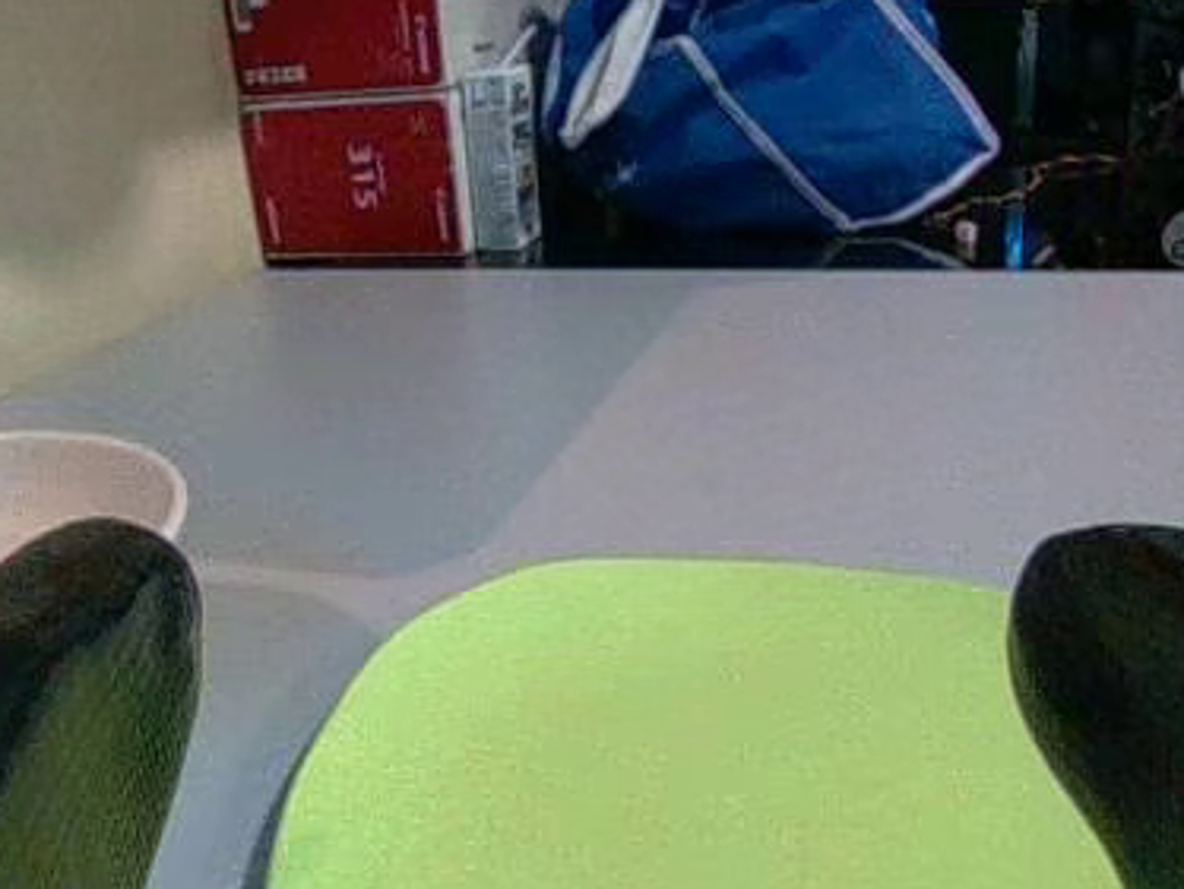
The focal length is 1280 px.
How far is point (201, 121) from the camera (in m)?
0.786
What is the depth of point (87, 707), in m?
0.076
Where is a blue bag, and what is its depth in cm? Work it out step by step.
Position in the image: (751, 80)
Edges: (567, 13), (971, 93)
Size in the image = sqrt((971 - 567)^2 + (93 - 13)^2) = 412 px
True size ≈ 24.5 cm
Depth = focal length * true size / size in the image = 1280 * 24.5 / 412 = 76.1 cm
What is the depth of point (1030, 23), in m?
0.891
